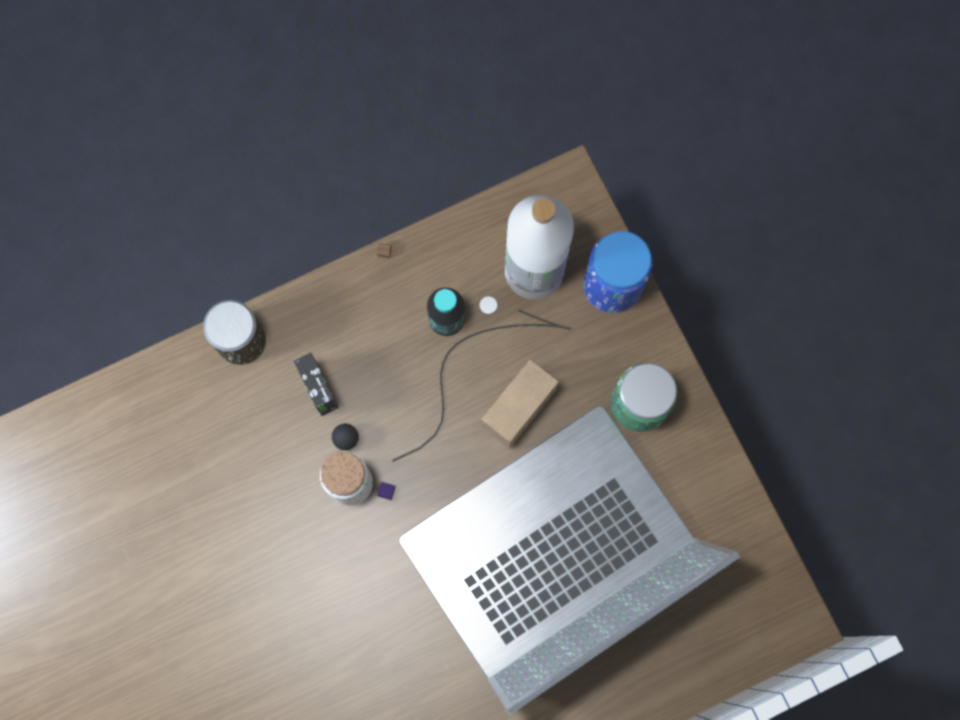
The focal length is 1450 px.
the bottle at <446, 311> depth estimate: 2.04 metres.
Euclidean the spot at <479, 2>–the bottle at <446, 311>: 1.21 metres.
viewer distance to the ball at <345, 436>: 2.08 metres.
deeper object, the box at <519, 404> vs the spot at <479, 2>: The spot at <479, 2>.
